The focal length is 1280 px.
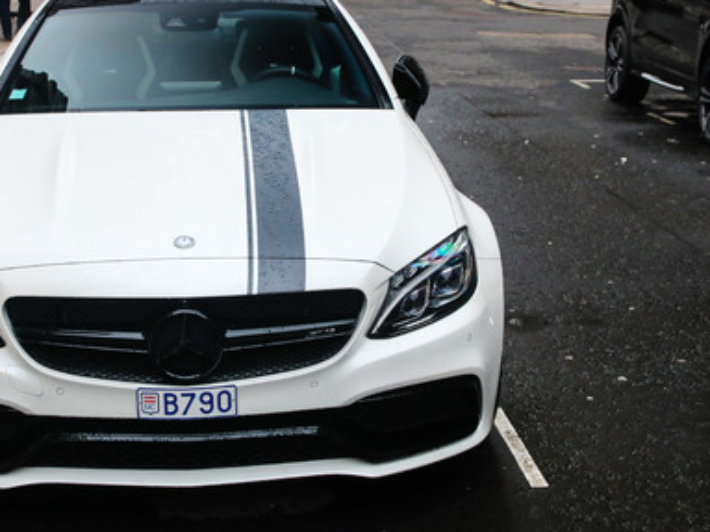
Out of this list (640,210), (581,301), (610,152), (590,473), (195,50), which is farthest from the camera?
(610,152)

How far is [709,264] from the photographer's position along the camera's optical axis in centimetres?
716

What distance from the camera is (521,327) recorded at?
594 cm

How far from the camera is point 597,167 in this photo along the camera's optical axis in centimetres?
998

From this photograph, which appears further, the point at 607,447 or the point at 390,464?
the point at 607,447

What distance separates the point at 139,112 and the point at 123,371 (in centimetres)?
157

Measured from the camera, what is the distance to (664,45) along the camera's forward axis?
39.1 feet

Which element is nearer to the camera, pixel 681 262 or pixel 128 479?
pixel 128 479

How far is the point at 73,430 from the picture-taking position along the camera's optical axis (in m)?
3.58

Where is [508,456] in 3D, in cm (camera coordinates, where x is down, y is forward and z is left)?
(66, 446, -53)

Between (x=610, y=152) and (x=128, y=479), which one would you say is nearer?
(x=128, y=479)

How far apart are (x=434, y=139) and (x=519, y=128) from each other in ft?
3.51

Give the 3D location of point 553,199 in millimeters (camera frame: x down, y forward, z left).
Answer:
(-457, 8825, -1352)

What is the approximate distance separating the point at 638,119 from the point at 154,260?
9572 mm

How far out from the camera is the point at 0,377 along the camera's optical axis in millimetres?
3537

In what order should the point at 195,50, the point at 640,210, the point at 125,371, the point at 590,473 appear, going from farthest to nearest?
the point at 640,210
the point at 195,50
the point at 590,473
the point at 125,371

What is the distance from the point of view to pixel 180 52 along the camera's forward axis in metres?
5.37

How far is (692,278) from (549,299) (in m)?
0.93

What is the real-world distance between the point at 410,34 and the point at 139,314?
1802 cm

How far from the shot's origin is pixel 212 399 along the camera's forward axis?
3563mm

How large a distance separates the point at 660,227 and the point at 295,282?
489 cm

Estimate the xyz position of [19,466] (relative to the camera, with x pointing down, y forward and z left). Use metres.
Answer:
(0.58, 3.64, 0.97)

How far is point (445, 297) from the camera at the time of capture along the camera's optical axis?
3.86 meters
